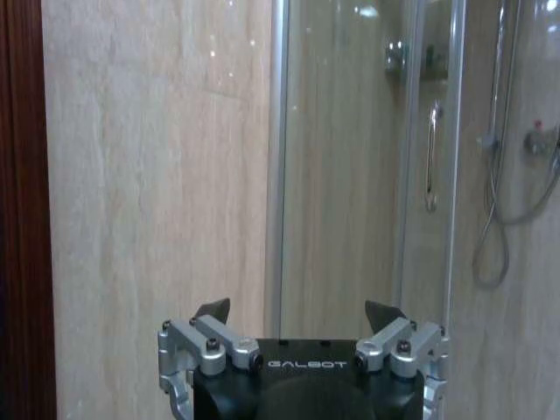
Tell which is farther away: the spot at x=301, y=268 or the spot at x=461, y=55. Of the spot at x=301, y=268 and the spot at x=461, y=55, the more remote from the camera is the spot at x=301, y=268.
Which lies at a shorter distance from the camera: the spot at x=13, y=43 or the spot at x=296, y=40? Comparing the spot at x=13, y=43 and the spot at x=296, y=40, the smaller distance from the camera belongs to the spot at x=13, y=43.
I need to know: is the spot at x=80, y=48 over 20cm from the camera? yes
